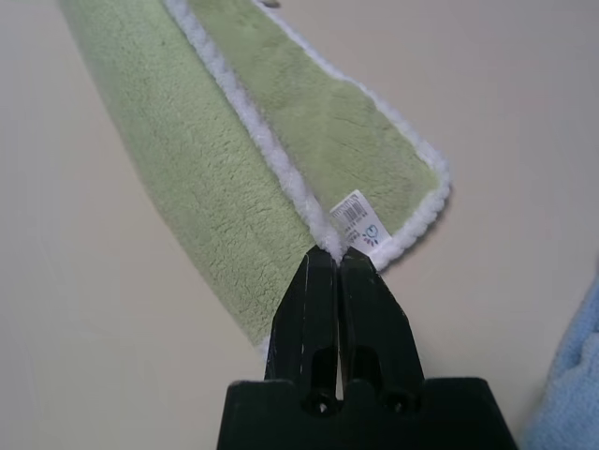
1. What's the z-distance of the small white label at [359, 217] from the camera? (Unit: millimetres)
166mm
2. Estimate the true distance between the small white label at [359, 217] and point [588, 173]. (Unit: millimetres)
169mm
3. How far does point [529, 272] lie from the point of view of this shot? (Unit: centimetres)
19.1cm
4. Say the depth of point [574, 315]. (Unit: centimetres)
18.1cm
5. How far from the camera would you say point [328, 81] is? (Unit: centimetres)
20.2cm
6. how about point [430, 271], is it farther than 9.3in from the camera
no
